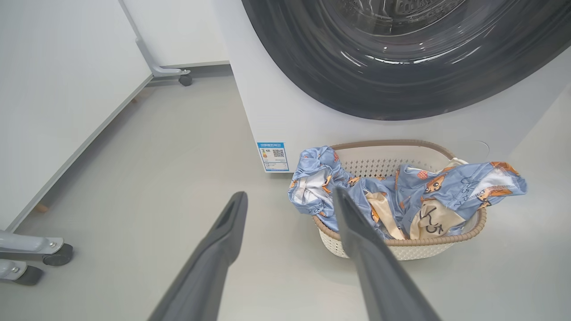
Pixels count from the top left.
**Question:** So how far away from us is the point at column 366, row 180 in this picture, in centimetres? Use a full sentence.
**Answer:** The z-distance from the camera to the point at column 366, row 180 is 50.8 centimetres.

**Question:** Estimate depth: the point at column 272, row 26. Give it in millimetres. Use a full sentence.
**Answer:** Along the camera's viewing axis, the point at column 272, row 26 is 319 millimetres out.

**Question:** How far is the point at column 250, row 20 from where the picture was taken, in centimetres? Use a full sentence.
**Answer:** The depth of the point at column 250, row 20 is 31.7 centimetres.

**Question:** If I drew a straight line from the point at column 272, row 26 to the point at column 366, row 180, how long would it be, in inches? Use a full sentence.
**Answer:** The direct distance between the point at column 272, row 26 and the point at column 366, row 180 works out to 14.5 inches.

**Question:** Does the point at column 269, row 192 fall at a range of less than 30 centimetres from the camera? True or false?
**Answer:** false

